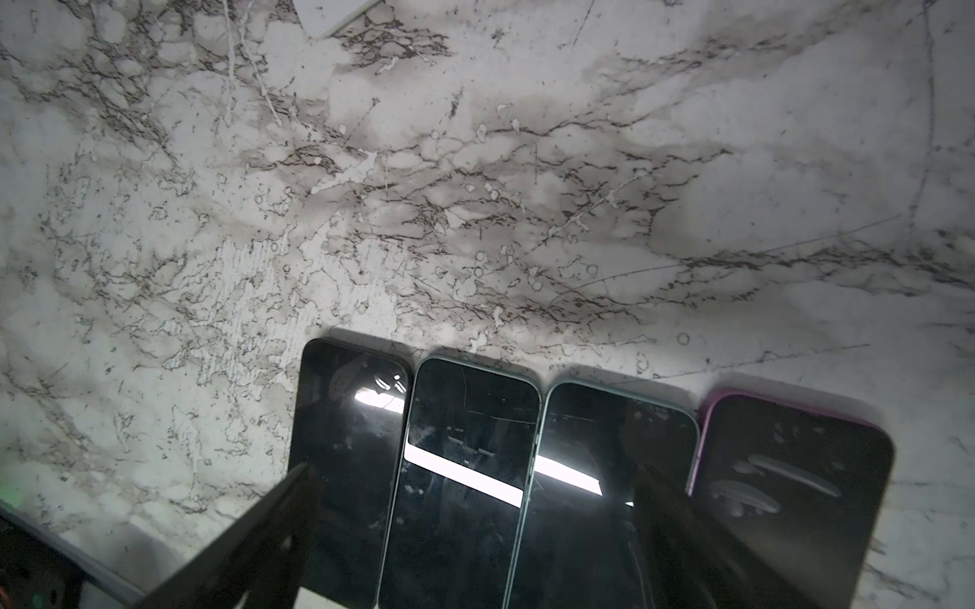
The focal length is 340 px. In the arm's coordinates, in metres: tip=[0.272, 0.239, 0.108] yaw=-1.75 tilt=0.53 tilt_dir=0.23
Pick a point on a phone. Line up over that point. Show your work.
Phone: pixel (472, 421)
Where the gripper would land: (507, 397)
Offset right in the image ~ -0.019 m
Offset up in the image ~ -0.014 m
Image right, in the arm's axes = (cos(yaw), sin(yaw)) = (cos(-1.75), sin(-1.75)) = (-0.178, -0.984)
Image up, in the arm's axes = (-sin(yaw), cos(yaw)) = (0.984, -0.178)
Move = offset right * image right + offset up * image up = -0.019 * (-0.178, -0.984) + (-0.014) * (0.984, -0.178) = (-0.010, 0.021) m
Goal = tip + move = (0.272, 0.239) + (-0.010, 0.021) = (0.262, 0.260) m
Distance to move = sqrt((-0.010)**2 + 0.021**2) = 0.023 m
Lined up to begin with (within 0.02 m)? 0.023 >= 0.02, so no
